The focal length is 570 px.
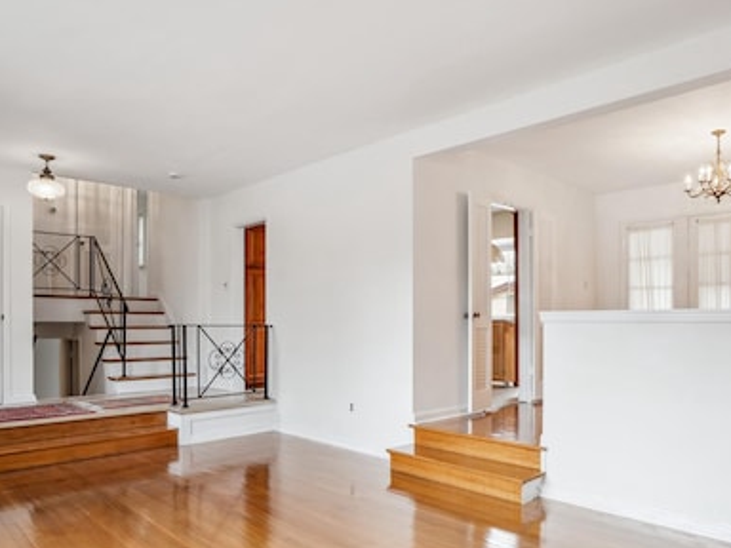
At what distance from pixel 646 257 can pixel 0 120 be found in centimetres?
707

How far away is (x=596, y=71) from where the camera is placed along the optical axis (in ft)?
12.5

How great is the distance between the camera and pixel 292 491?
14.2ft

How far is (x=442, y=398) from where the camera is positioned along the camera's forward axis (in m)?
5.39

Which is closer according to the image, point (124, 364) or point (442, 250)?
point (442, 250)

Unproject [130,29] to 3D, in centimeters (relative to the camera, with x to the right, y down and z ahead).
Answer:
(-131, -137, 356)

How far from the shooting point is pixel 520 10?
3158 mm

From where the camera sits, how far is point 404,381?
5.22 meters

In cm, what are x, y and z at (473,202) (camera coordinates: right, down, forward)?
(109, -70, 571)

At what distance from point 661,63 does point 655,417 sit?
2.25m

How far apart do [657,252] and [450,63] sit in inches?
188

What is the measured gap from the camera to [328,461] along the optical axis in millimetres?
5257

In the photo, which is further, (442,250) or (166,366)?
(166,366)

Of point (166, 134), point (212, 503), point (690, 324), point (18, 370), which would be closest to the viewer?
point (690, 324)

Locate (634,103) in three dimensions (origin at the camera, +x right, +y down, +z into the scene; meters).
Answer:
(1.80, -1.12, 3.75)

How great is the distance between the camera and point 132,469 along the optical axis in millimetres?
5212

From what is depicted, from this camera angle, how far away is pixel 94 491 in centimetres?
451

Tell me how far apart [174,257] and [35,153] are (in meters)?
3.05

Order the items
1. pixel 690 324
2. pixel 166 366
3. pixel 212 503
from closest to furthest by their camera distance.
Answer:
pixel 690 324 → pixel 212 503 → pixel 166 366

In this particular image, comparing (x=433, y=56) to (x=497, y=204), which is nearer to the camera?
(x=433, y=56)

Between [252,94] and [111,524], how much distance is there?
10.3 feet

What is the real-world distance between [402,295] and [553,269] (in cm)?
249

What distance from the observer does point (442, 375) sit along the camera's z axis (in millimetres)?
5420
